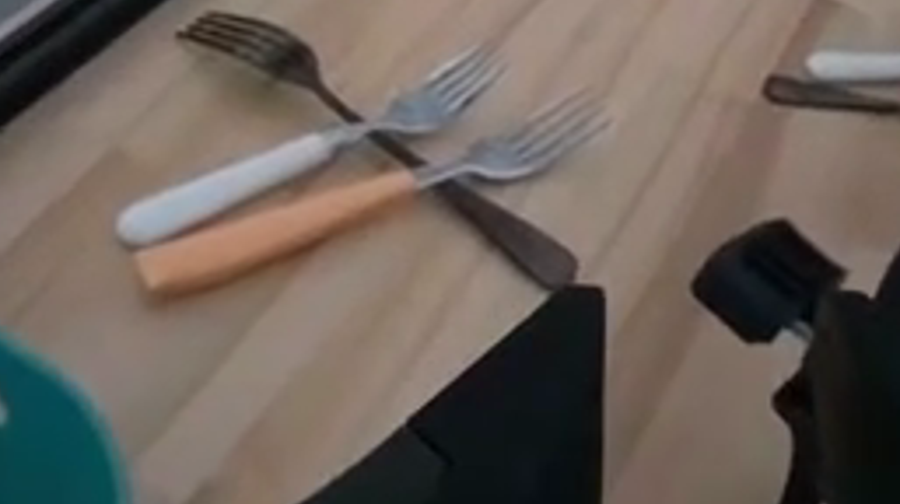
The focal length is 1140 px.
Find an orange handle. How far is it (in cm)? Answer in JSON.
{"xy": [190, 264], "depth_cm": 41.8}
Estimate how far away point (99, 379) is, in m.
0.389
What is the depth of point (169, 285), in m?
0.412
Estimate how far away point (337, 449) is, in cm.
39.4
